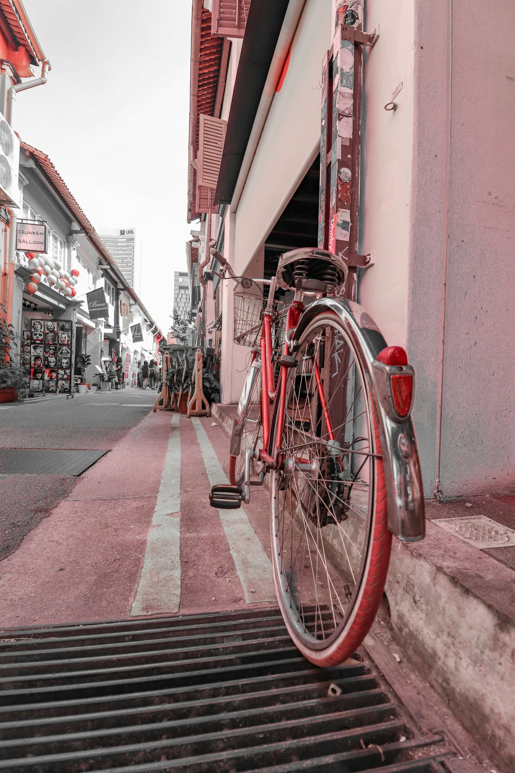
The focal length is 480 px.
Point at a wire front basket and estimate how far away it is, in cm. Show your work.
Location: (254, 318)
Opposite edges: (234, 333), (276, 300)
Apparent size = √((276 - 234)² + (333 - 300)²) = 53 px
True size ≈ 32.0 cm
Distance = focal length · true size / apparent size = 480 · 32.0 / 53 = 289.8 cm
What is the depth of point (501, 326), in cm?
199.1
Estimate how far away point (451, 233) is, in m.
1.932
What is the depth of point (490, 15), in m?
1.969
